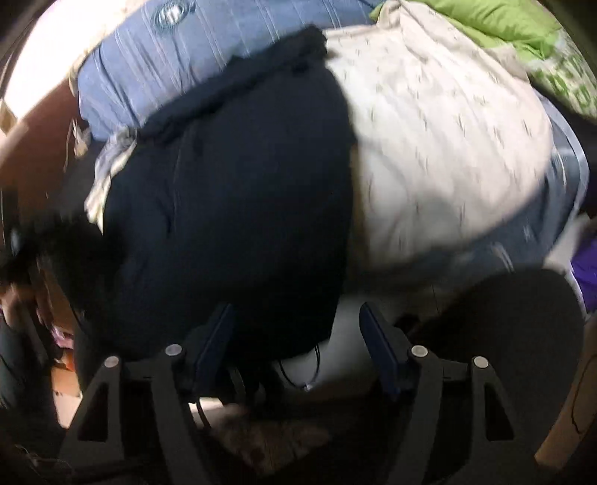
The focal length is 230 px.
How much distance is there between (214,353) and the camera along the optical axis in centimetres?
8.2

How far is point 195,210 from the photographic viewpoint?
22.3 cm

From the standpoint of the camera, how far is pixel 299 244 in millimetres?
183

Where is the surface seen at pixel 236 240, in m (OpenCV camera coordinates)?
(-0.053, -0.004, 0.198)

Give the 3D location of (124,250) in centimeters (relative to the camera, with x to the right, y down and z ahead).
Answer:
(-23.8, 0.7, 25.2)

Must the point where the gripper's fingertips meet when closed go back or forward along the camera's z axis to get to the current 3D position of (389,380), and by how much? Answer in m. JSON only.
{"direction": "back", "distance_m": 0.062}

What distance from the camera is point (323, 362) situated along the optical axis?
0.490 metres

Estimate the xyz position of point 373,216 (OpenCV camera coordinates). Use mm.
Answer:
(68, -25, 192)

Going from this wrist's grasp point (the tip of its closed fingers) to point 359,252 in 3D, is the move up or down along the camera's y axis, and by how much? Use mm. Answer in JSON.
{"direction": "up", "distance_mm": 29}

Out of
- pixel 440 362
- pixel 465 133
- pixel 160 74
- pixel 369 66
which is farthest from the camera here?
pixel 160 74

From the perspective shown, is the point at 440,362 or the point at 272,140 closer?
the point at 440,362

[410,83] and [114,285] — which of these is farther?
[114,285]

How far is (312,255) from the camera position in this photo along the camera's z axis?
18.1 cm

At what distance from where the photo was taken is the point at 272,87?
0.817 ft

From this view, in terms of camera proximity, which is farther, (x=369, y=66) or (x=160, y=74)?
(x=160, y=74)

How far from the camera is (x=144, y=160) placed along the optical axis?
30.5cm

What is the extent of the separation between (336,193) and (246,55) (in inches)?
21.13

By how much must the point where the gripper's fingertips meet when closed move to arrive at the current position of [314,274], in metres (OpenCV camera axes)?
(0.014, -0.013, 0.055)

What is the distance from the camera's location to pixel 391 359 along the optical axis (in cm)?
7.0

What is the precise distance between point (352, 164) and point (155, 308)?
0.262 m

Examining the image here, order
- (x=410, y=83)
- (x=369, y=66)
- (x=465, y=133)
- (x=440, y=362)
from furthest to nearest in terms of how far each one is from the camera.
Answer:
(x=369, y=66) > (x=410, y=83) > (x=465, y=133) > (x=440, y=362)

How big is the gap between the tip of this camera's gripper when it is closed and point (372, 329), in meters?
0.049

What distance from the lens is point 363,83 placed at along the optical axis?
224 mm

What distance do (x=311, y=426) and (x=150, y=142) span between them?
0.516 meters

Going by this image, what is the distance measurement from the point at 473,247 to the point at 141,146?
1.771 ft

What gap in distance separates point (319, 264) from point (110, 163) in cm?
68.7

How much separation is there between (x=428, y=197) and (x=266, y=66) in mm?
298
